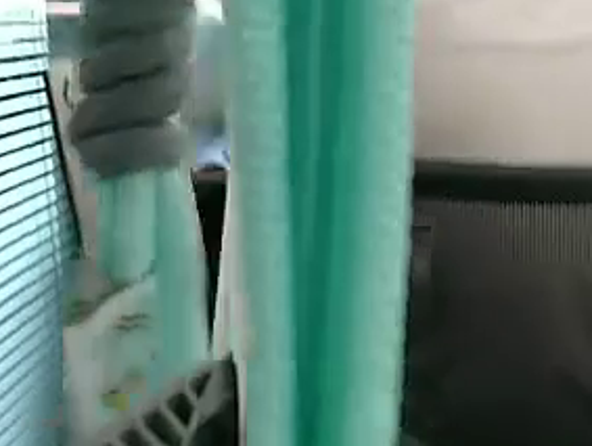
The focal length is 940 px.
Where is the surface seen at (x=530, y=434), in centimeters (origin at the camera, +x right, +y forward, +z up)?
(19.3, 78.6, -17.4)

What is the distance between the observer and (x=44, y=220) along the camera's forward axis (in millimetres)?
1172

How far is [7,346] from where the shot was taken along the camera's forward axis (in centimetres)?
109.3

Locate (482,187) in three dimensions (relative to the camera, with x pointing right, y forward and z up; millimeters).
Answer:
(141, 714, 27)

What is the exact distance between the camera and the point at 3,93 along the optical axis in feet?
3.570

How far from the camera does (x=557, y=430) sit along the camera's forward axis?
2.559 ft

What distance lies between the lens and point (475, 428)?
2.609ft

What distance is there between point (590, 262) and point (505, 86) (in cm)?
19.9

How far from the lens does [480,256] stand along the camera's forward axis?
28.87 inches

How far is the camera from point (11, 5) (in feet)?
3.625

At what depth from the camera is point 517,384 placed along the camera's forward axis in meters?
0.769

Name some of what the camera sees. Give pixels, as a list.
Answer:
- teal pouch (331, 109)

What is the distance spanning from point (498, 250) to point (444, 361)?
11.1 cm
